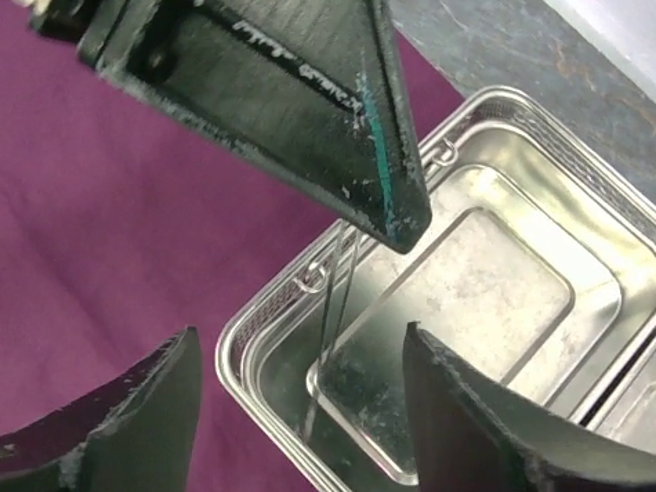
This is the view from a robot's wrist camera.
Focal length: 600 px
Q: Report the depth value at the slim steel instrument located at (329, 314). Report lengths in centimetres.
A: 37.2 cm
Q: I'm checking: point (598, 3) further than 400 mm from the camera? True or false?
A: True
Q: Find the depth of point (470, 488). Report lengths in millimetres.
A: 89 mm
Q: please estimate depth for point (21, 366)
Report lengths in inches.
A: 13.5 in
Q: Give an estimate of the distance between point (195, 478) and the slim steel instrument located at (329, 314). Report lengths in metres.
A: 0.125 m
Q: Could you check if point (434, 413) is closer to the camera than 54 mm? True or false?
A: False
